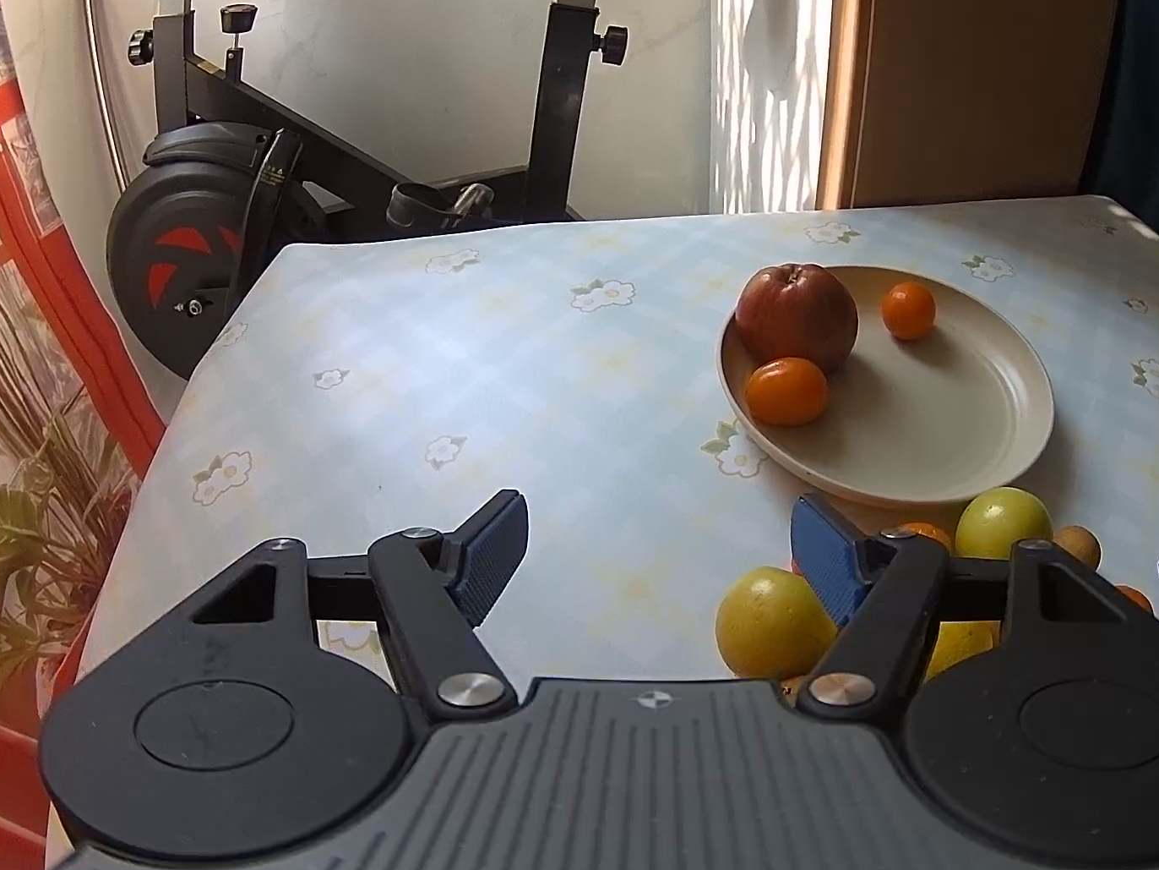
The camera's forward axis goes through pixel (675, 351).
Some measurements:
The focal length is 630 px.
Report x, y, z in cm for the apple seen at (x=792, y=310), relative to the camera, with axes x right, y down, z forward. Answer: [7.1, -2.4, 33.1]
